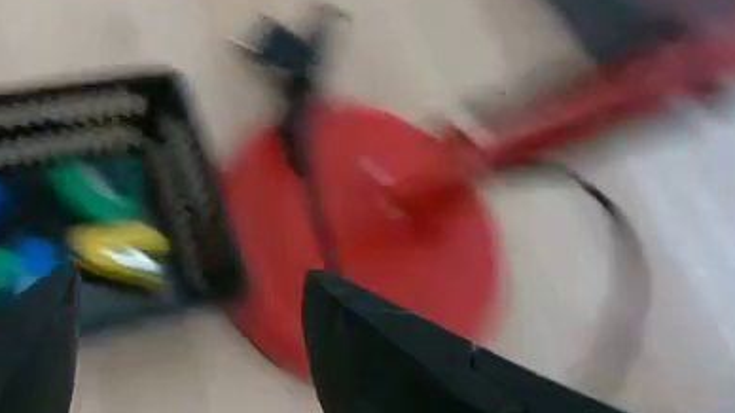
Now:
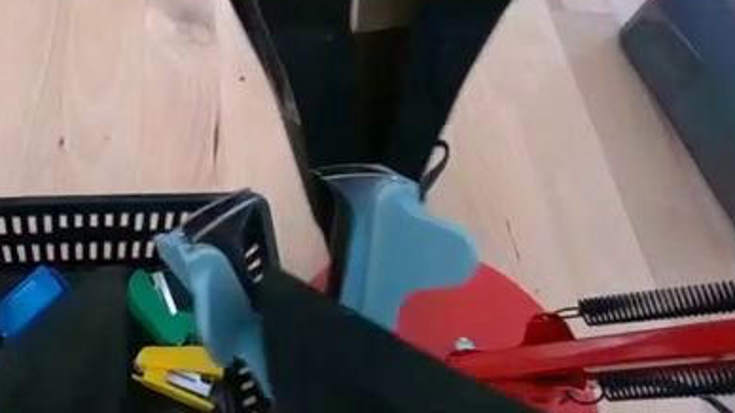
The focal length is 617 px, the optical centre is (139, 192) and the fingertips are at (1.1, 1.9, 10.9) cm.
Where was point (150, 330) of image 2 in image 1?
[85, 218]
